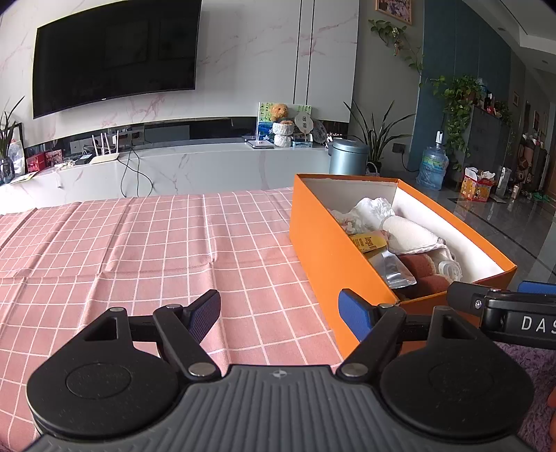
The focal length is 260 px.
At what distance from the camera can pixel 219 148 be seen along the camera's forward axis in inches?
60.81

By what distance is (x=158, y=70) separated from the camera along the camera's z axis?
4.017 feet

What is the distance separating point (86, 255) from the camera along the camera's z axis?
0.365 metres

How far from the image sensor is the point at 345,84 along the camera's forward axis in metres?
1.721

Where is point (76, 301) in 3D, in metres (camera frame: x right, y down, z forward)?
(-0.286, 0.096, 0.274)

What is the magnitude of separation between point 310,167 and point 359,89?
0.827 m

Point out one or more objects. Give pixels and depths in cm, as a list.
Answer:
- pink checked cloth (139, 250): 39.3 cm
- white marble TV bench (209, 163): 149.0 cm

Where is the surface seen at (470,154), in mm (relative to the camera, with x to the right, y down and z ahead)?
(1972, -812, 2061)

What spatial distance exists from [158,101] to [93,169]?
605 millimetres

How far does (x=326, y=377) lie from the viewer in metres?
0.057

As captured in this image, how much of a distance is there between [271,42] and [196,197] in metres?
1.465

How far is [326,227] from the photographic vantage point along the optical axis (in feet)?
0.953

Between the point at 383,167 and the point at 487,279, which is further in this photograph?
the point at 383,167

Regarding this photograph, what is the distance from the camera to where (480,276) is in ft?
0.898

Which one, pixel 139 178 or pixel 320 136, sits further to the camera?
pixel 320 136

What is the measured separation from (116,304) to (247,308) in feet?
0.581

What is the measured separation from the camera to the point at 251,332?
10.98 inches

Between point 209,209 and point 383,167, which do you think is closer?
point 209,209
